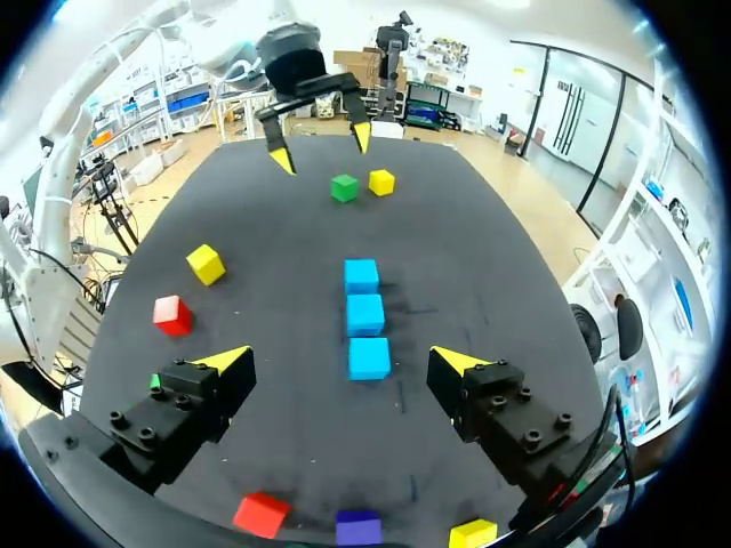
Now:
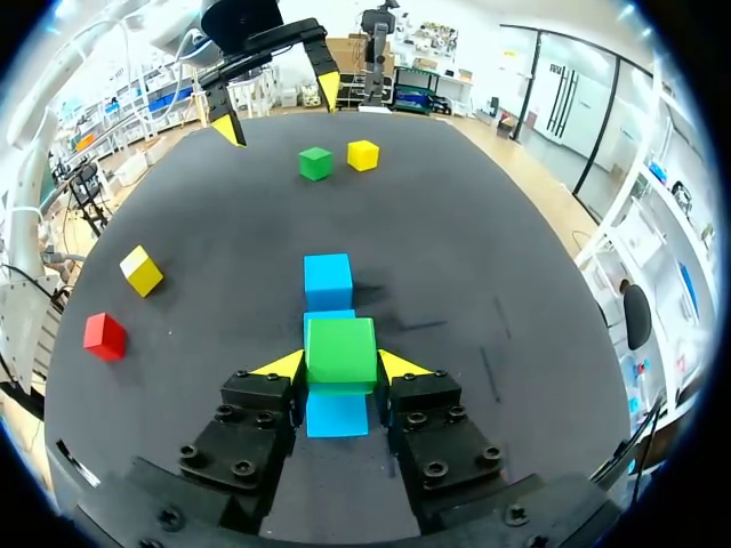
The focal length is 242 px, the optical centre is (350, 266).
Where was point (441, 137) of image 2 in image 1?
[448, 167]
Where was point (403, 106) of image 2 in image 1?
[414, 121]
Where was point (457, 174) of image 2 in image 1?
[458, 199]
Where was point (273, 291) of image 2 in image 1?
[319, 285]
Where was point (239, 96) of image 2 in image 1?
[255, 105]
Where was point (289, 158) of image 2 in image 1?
[320, 179]
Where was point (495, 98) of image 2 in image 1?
[503, 115]
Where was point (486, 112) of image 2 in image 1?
[494, 128]
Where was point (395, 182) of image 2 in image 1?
[407, 206]
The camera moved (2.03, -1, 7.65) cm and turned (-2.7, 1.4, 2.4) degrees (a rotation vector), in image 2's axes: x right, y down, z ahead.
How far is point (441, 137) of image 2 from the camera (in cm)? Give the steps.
Same point in image 1: (448, 167)
Lens distortion: too large to triangulate
Depth ≈ 41.9 cm
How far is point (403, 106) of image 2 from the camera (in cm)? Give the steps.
Same point in image 1: (414, 121)
Lens distortion: too large to triangulate
Depth ≈ 300.9 cm
